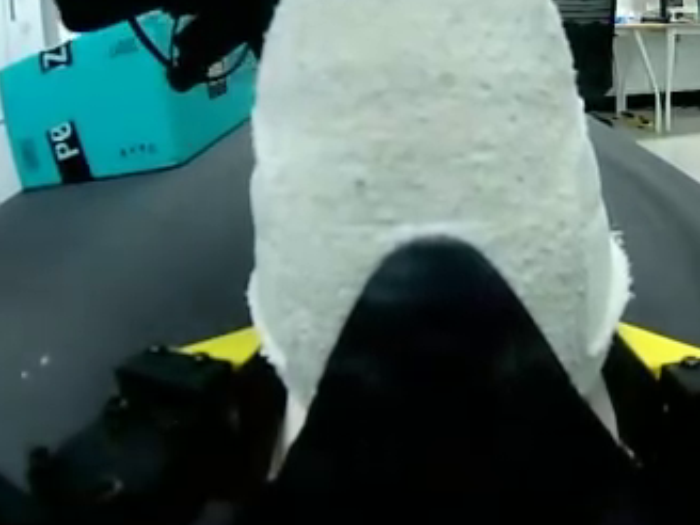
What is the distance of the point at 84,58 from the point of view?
0.38 metres

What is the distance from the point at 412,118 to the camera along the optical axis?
0.215 ft

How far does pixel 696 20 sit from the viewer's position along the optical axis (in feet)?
6.76

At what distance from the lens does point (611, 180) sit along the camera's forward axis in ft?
0.78

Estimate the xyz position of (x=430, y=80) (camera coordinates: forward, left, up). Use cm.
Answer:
(6.4, -1.2, 2.8)

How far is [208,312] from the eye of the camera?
19.7cm

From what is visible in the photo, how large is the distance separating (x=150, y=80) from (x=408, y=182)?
41.4 cm

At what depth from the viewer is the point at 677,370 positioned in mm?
66

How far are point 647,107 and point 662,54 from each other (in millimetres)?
504

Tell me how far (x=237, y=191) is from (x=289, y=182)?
11.08 inches

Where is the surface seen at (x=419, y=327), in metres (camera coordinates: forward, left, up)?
(0.066, -0.010, -0.010)

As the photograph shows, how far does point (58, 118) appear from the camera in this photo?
0.42 meters

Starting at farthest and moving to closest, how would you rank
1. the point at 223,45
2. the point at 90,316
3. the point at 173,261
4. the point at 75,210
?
the point at 75,210 → the point at 173,261 → the point at 90,316 → the point at 223,45

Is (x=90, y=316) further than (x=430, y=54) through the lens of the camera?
Yes

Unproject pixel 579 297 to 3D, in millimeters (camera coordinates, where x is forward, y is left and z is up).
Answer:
(67, -37, -7)

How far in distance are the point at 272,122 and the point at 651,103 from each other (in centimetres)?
373.4

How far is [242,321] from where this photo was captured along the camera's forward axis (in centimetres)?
18.8

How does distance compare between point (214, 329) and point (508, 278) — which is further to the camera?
point (214, 329)

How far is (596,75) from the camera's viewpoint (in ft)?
6.55

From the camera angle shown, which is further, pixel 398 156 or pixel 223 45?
pixel 223 45

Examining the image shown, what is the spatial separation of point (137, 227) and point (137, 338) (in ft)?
0.48

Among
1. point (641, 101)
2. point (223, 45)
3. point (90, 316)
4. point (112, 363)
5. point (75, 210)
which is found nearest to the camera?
point (223, 45)

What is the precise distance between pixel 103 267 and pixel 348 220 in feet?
0.80
